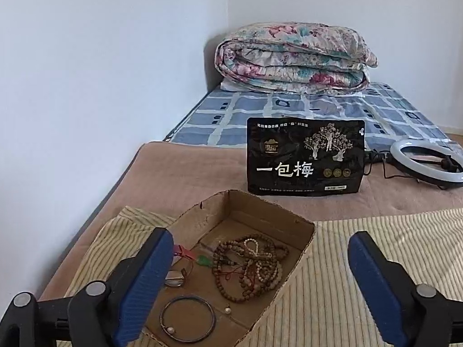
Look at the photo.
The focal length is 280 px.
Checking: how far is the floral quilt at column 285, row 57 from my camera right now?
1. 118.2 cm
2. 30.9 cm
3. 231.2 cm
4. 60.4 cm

1

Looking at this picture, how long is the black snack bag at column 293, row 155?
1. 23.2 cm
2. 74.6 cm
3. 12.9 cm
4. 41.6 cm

1

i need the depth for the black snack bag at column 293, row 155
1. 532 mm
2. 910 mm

1

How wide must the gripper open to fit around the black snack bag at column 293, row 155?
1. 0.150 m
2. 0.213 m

1

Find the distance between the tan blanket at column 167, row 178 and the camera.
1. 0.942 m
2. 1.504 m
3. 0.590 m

3

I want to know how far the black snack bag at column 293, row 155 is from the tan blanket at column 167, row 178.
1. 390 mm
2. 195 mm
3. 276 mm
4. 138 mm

3

